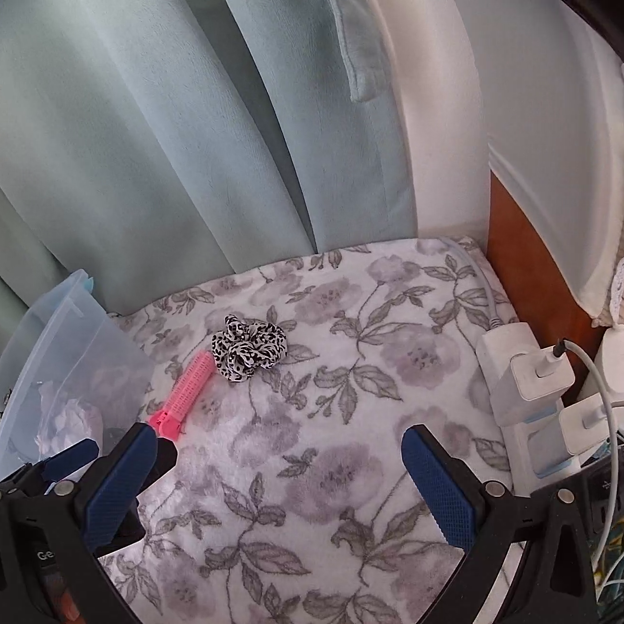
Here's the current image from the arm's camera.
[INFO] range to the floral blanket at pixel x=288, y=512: 7.8 inches
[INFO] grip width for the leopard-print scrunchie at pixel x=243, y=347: 2.9 inches
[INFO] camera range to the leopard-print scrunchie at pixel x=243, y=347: 11.2 inches
